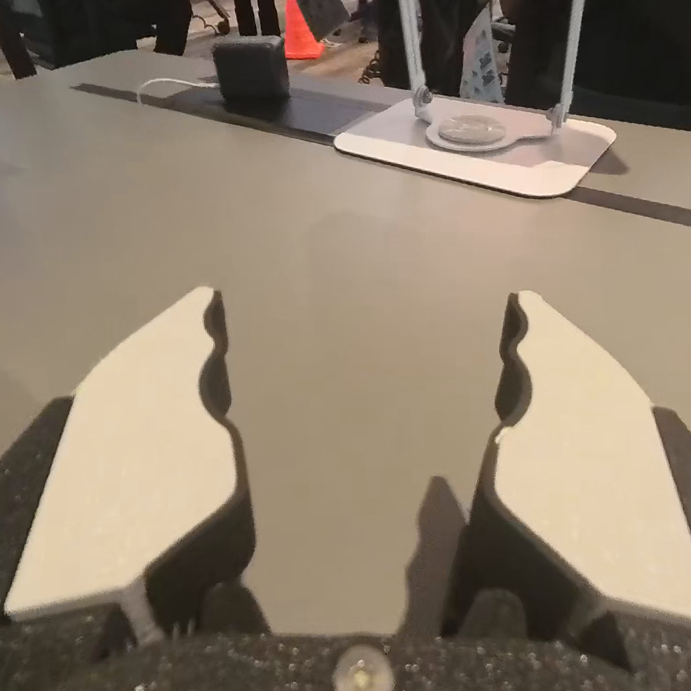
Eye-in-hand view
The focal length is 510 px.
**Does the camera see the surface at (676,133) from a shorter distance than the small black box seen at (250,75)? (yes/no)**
yes

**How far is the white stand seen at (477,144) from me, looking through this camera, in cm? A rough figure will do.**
44 cm

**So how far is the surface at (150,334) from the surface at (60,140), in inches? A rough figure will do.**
22 in

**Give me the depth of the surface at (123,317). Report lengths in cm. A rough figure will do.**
31 cm

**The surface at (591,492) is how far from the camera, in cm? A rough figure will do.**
7 cm

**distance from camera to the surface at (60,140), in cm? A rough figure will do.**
54 cm

